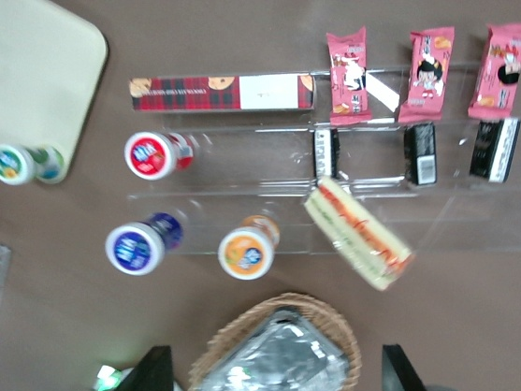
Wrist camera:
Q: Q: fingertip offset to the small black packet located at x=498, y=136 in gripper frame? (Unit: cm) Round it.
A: right by 24, then up by 12, then forward by 28
